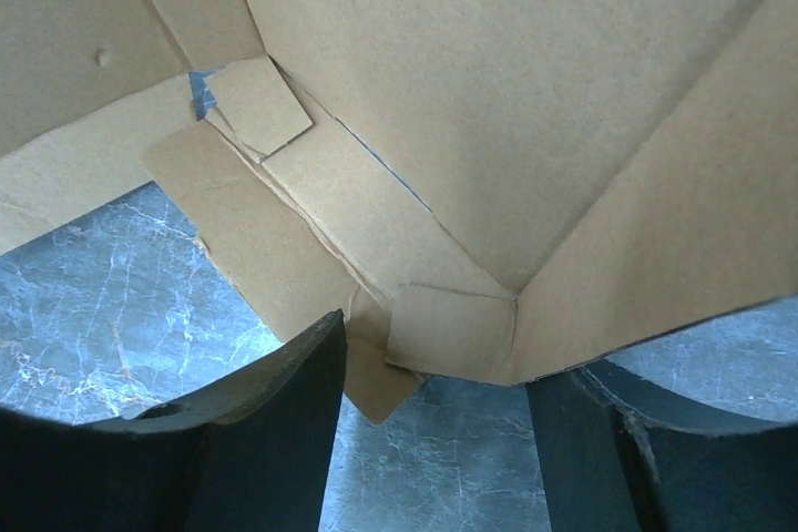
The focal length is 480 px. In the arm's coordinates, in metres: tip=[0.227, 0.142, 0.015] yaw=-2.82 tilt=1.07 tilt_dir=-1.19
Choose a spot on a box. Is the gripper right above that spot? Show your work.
Box: pixel (532, 177)
Going straight down, the gripper lands at: (432, 321)
Gap right in the image: about 0.028 m
Gap up in the image: about 0.027 m
Image right, in the arm's axes = (cos(yaw), sin(yaw)) = (cos(-2.82), sin(-2.82)) = (-0.949, -0.316)
Image up, in the arm's axes = (-sin(yaw), cos(yaw)) = (0.316, -0.949)
Move = gap right * image right + gap up * image up = 0.028 * (-0.949, -0.316) + 0.027 * (0.316, -0.949) = (-0.018, -0.034) m
Goal = tip + move = (0.227, 0.142) + (-0.018, -0.034) = (0.209, 0.108) m
Length of the move = sqrt((-0.018)^2 + (-0.034)^2) = 0.038 m
Lined up (within 0.02 m)? 0.038 >= 0.02, so no
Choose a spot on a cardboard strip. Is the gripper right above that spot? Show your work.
Cardboard strip: pixel (72, 171)
Going straight down, the gripper lands at: (432, 321)
Gap right in the image: about -0.126 m
Gap up in the image: about 0.054 m
Image right, in the arm's axes = (cos(yaw), sin(yaw)) = (cos(-2.82), sin(-2.82)) = (-0.949, -0.316)
Image up, in the arm's axes = (-sin(yaw), cos(yaw)) = (0.316, -0.949)
Move = gap right * image right + gap up * image up = -0.126 * (-0.949, -0.316) + 0.054 * (0.316, -0.949) = (0.137, -0.011) m
Goal = tip + move = (0.227, 0.142) + (0.137, -0.011) = (0.364, 0.131) m
Length of the move = sqrt(0.137^2 + (-0.011)^2) = 0.137 m
Lined up (within 0.02 m)? 0.137 >= 0.02, so no
